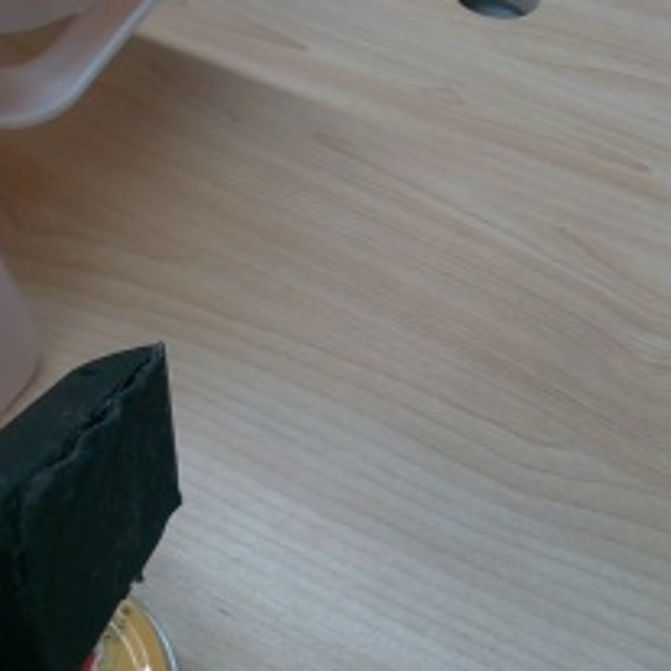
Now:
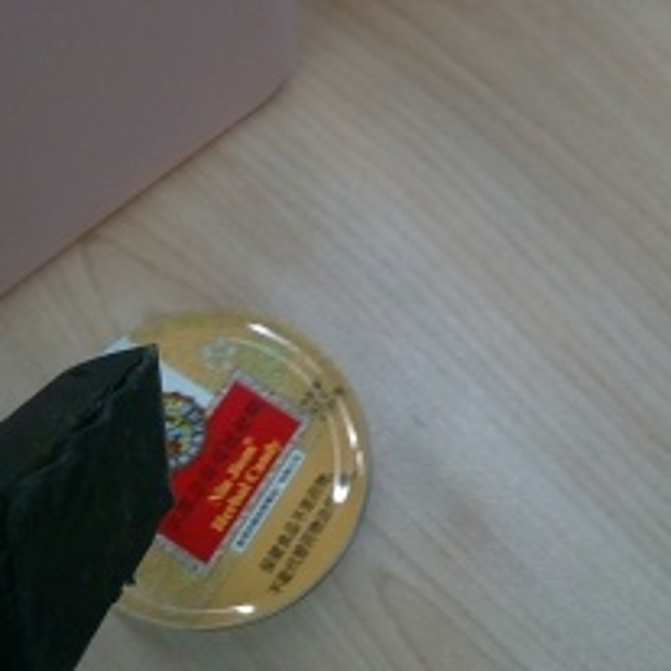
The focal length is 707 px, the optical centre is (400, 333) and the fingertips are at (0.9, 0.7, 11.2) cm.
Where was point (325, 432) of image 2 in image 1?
[121, 654]
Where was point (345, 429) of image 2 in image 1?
[139, 644]
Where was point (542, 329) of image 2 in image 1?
[314, 492]
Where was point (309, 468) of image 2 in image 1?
out of view
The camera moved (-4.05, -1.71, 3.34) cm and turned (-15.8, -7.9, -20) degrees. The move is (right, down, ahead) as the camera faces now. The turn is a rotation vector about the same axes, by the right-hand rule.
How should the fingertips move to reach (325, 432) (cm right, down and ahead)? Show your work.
Match in image 1: (121, 654)
Lens distortion: small
With the camera's turn undone = (121, 654) rotated by (15.8, 7.9, 20) degrees = (191, 350)
Parallax in x = 191 - 325 = -134 px
Pixels from centre = 191 - 400 = -209 px
Depth = (focal length * move right - pixels from centre * move ahead) / parallax = (707 * (-4.05) - (-209) * 3.34) / (-134) = (-2863.35 - (-698.06)) / (-134) = -2165.29 / (-134) = 16.2 cm
Right of the camera = (x - centre x) * depth / focal length = (325 - 400) * 16.2 / 707 = -1.7 cm
Down from the camera = (y - centre y) * depth / focal length = (432 - 333) * 16.2 / 707 = 2.3 cm
Offset = (right, down, depth) - fingertips = (-1.7, 2.3, 16.2) - (0.9, 0.7, 11.2) = (-2.6, 1.6, 5.0) cm
Would the fingertips close on that exact spot? no
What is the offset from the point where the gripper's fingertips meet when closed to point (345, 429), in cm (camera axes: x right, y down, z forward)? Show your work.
Match in image 1: (139, 644)
Lens distortion: small
With the camera's turn undone = (139, 644) rotated by (15.8, 7.9, 20) degrees = (207, 348)
Parallax in x = 207 - 345 = -138 px
Pixels from centre = 207 - 400 = -193 px
Depth = (focal length * move right - pixels from centre * move ahead) / parallax = (707 * (-4.05) - (-193) * 3.34) / (-138) = (-2863.35 - (-644.62)) / (-138) = -2218.73 / (-138) = 16.1 cm
Right of the camera = (x - centre x) * depth / focal length = (345 - 400) * 16.1 / 707 = -1.3 cm
Down from the camera = (y - centre y) * depth / focal length = (429 - 333) * 16.1 / 707 = 2.2 cm
Offset = (right, down, depth) - fingertips = (-1.3, 2.2, 16.1) - (0.9, 0.7, 11.2) = (-2.2, 1.5, 4.9) cm
Would the fingertips close on that exact spot? no
